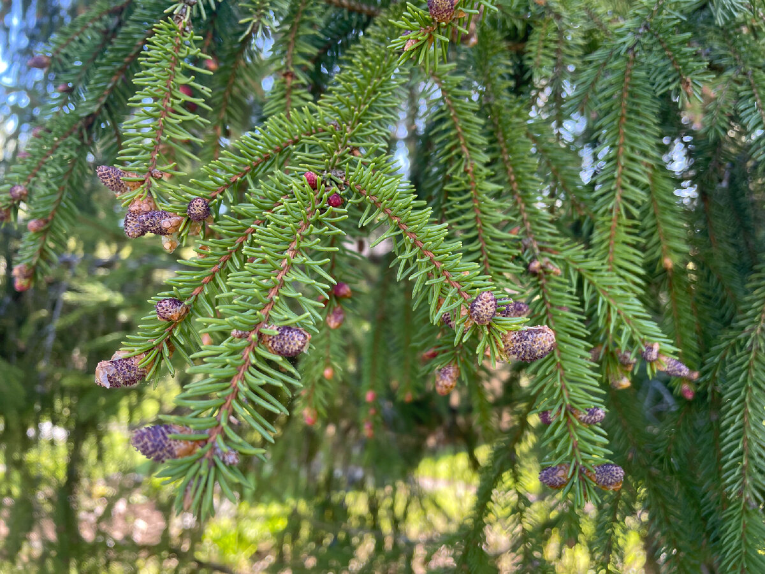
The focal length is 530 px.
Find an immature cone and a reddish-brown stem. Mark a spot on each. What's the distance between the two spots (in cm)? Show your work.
Immature cone: pixel (162, 442), depth ~ 15.4 cm
Reddish-brown stem: pixel (257, 326), depth ~ 17.3 cm
Gap in the image plane ~ 4.0 cm
Depth gap = 17.3 - 15.4 = 1.9 cm
Total distance = sqrt(gap in the image plane**2 + depth gap**2) = sqrt(4.0**2 + 1.9**2) = 4.4 cm
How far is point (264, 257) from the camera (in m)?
0.18
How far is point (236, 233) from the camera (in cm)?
20.9
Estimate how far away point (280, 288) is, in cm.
18.3
